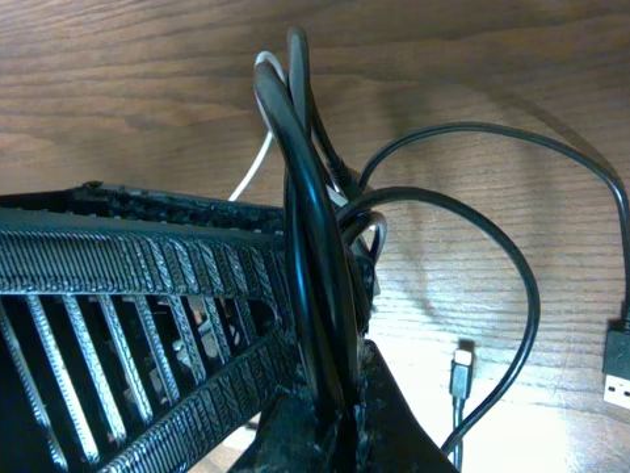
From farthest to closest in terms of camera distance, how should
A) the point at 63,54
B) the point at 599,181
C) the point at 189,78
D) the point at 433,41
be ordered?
the point at 63,54
the point at 189,78
the point at 433,41
the point at 599,181

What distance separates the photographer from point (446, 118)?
0.217 m

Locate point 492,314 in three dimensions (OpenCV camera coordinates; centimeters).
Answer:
(9.1, 4.0, 21.3)

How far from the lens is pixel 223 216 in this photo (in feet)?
0.395

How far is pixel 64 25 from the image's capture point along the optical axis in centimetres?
32.8

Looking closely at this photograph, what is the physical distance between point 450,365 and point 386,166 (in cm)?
11.2

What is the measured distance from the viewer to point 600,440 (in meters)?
0.196

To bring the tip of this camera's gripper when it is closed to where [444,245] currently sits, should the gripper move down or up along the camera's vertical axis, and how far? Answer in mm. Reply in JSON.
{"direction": "up", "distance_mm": 30}

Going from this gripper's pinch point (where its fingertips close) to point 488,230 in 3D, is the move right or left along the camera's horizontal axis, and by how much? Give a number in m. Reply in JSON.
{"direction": "right", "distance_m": 0.085}

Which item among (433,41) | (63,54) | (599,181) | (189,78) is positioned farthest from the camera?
(63,54)

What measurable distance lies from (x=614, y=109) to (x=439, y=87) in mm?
81

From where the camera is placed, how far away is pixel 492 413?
0.709 ft

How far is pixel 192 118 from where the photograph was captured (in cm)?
28.4

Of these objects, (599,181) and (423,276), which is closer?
(599,181)

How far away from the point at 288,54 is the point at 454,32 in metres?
0.095

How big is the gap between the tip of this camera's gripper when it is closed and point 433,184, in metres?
0.153

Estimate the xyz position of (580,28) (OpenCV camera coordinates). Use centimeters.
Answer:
(12.3, -9.6, 19.0)

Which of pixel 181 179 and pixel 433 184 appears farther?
pixel 181 179

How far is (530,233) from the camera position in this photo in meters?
0.204

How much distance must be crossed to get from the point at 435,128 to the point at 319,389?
18.4 cm

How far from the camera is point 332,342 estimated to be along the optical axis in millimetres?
66

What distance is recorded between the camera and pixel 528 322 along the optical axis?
206 millimetres

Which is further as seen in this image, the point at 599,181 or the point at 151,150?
the point at 151,150

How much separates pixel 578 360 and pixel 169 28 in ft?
1.024

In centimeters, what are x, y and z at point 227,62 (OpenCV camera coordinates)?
(-5.5, -11.0, 27.0)

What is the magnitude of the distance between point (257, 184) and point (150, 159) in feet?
0.293

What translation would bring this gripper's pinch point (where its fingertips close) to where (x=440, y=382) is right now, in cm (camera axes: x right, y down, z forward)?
(6.4, 4.4, 13.1)
